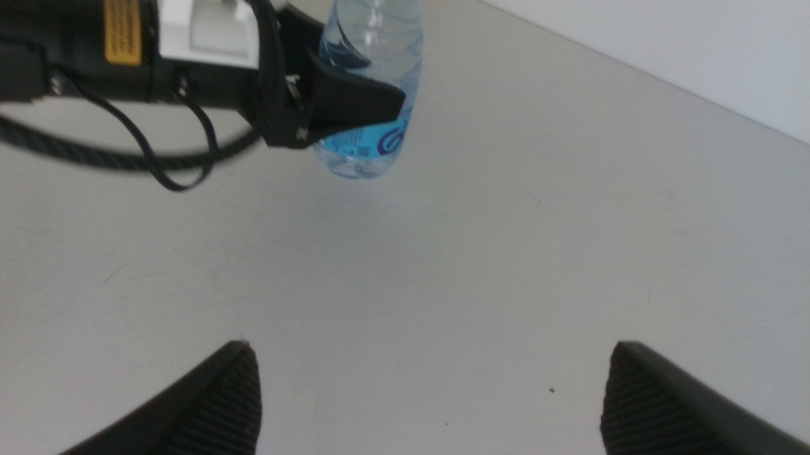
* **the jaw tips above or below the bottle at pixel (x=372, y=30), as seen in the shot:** below
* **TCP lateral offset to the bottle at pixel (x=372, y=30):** 3 centimeters to the left
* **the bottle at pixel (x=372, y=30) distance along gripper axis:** 26 centimeters
